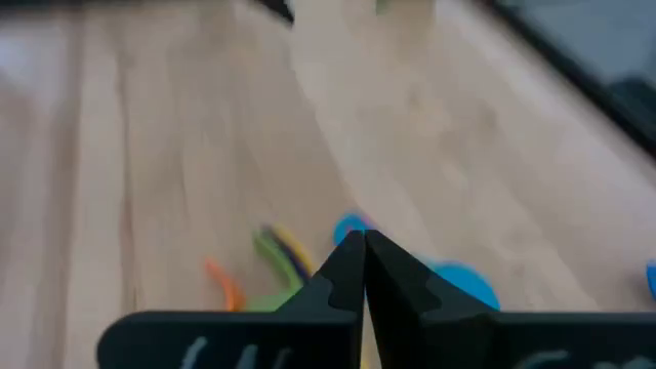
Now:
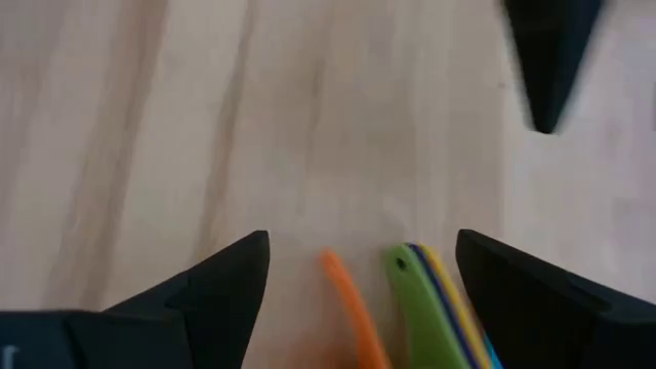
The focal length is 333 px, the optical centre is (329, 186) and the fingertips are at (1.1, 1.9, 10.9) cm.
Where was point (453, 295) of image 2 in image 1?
[296, 248]
